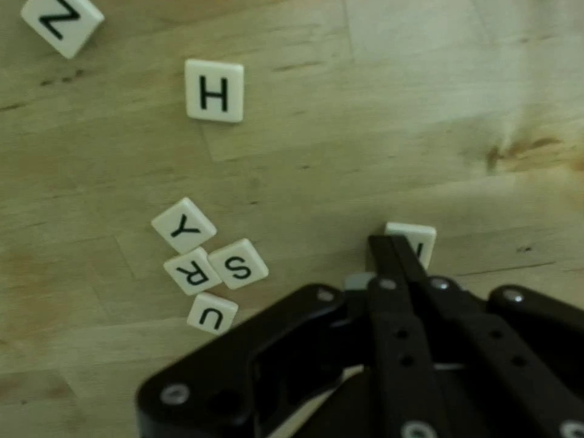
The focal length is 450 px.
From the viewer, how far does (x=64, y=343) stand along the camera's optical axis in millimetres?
221

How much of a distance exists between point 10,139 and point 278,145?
0.099 meters

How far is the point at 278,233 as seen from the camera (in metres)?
0.178

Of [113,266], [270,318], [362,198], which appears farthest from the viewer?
[113,266]

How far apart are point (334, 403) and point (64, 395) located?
0.210 metres

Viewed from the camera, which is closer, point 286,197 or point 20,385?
point 286,197

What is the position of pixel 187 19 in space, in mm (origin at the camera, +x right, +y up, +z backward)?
(-33, 62, -141)

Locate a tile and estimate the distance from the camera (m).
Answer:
(424, 234), 0.170 m

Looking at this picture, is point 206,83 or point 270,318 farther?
point 206,83

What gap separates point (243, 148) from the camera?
0.528ft

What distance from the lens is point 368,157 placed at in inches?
6.22

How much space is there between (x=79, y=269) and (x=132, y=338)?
0.043 metres

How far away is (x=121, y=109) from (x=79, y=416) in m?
0.182

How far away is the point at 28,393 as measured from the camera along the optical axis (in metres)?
0.243

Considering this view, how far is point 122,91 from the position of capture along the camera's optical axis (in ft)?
0.507

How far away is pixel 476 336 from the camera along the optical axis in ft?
0.312

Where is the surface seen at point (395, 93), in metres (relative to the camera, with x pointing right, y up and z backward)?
(0.034, 0.041, -0.146)

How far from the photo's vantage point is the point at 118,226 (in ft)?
0.601
